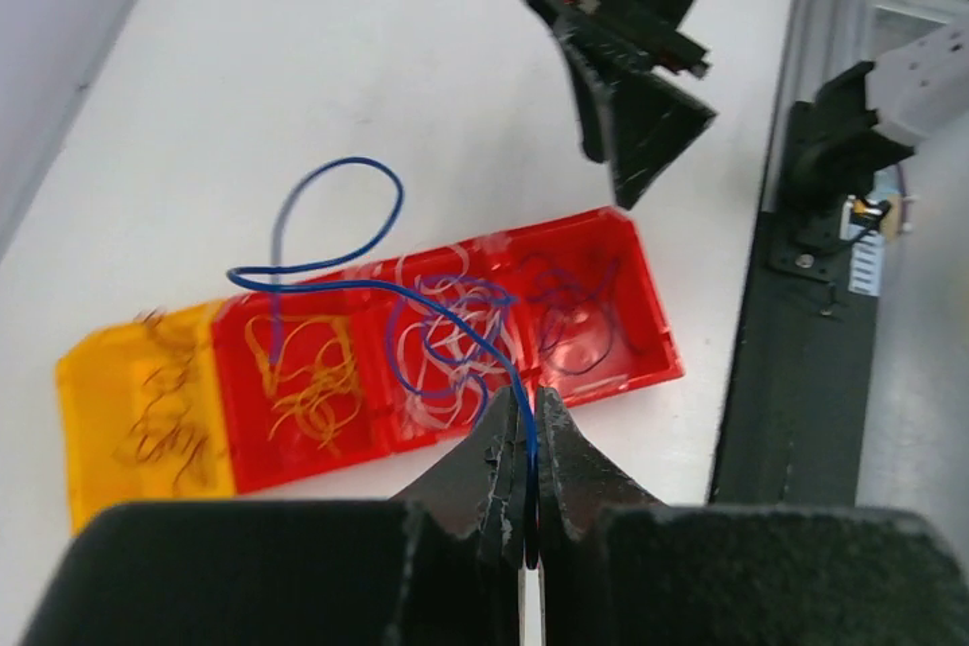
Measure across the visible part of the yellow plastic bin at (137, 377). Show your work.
True size ≈ 11.9 cm
Edges: (65, 425), (220, 408)
Size in pixels = √((220 - 65)² + (425 - 408)²) = 156 px
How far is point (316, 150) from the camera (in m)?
0.592
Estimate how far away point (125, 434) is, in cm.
50.0
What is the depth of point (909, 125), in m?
0.452
